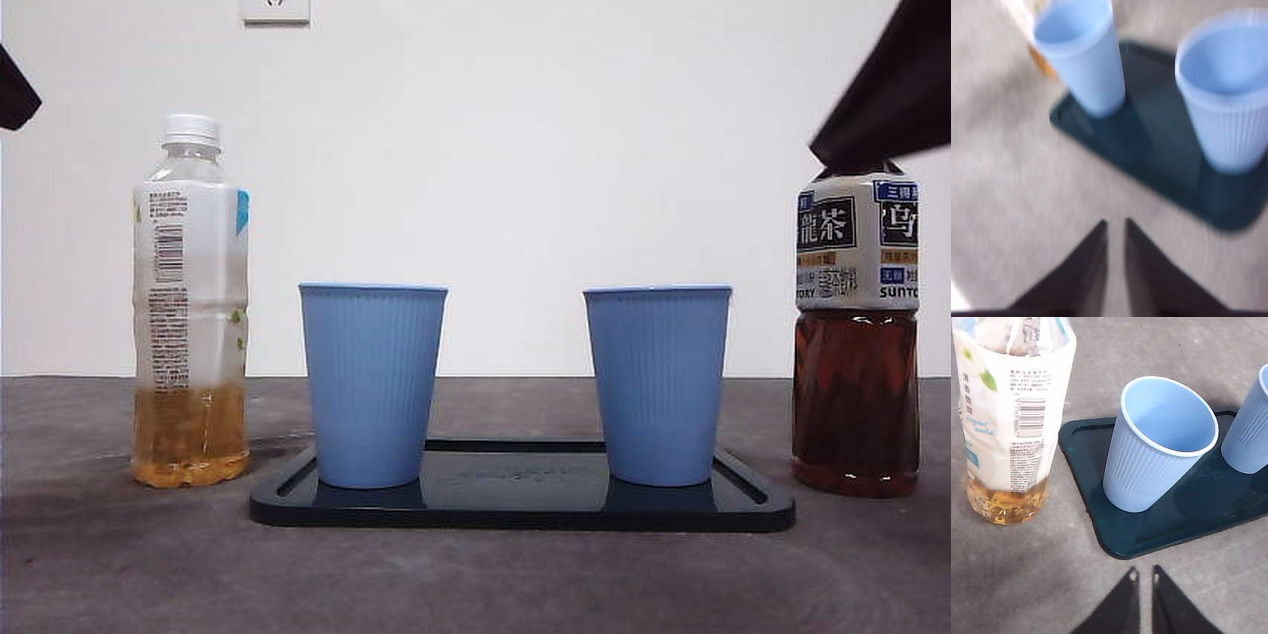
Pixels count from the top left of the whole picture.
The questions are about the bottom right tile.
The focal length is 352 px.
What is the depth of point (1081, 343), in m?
0.474
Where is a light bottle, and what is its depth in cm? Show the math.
Pixel: (1008, 407)
Opposite edges: (959, 416), (1063, 410)
Size in pixels = sqrt((1063 - 959)**2 + (416 - 410)**2) = 104 px
Real size ~ 5.8 cm
Distance = focal length * real size / size in pixels = 352 * 5.8 / 104 = 19.6 cm
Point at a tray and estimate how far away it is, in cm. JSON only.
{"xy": [1242, 511], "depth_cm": 39.7}
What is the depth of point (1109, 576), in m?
0.307
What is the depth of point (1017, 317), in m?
0.161
